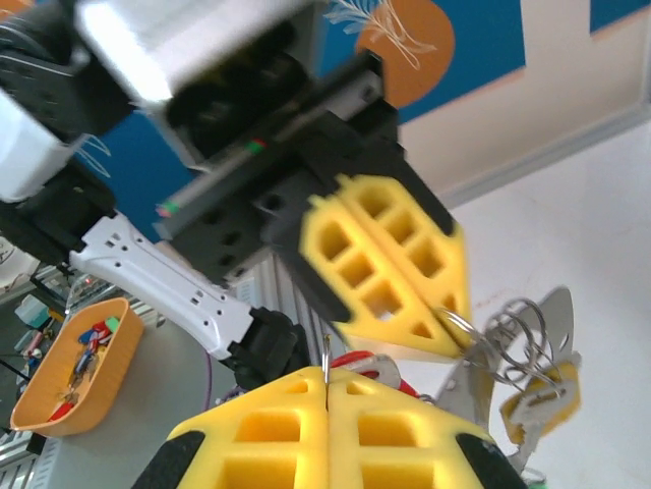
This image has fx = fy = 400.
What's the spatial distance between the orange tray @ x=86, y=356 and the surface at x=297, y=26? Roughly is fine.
851mm
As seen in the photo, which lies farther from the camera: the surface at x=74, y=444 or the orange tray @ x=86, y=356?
The orange tray @ x=86, y=356
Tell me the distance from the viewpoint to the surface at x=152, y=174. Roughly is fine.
668mm
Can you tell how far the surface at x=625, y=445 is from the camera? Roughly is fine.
370mm
